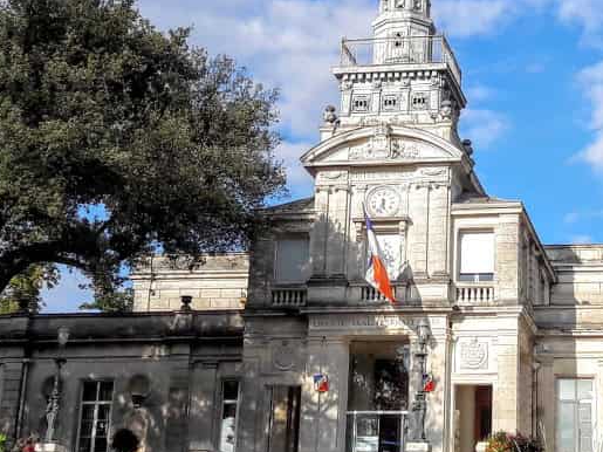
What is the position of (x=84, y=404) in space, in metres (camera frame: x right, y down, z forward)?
(-7.02, 5.86, 35.75)

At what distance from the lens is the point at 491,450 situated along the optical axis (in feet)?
73.1

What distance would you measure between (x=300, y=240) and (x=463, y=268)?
5273 mm

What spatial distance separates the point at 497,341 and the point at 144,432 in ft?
39.2

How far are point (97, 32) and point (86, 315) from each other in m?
11.5

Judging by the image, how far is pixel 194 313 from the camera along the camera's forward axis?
35.5m

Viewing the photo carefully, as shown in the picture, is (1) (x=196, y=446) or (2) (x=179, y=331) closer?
(1) (x=196, y=446)

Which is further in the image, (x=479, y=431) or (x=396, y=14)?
(x=396, y=14)

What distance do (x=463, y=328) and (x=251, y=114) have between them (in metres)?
8.44

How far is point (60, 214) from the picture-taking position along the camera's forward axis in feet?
82.9

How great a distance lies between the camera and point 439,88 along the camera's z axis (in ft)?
159

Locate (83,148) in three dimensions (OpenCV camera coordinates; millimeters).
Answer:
(-5103, -1802, 26514)

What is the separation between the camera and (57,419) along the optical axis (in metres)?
35.7

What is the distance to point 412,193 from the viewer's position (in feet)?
105

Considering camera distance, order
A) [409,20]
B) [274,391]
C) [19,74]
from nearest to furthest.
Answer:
[19,74] < [274,391] < [409,20]

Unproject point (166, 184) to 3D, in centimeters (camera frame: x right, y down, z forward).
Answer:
(-325, -99, 2712)

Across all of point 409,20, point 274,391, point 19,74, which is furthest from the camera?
point 409,20

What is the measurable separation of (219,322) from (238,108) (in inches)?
324

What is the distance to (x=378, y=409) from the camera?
3233 cm

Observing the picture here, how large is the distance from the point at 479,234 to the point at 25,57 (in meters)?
13.4

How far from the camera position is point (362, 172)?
3278 centimetres

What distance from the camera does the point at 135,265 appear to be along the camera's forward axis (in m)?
30.4
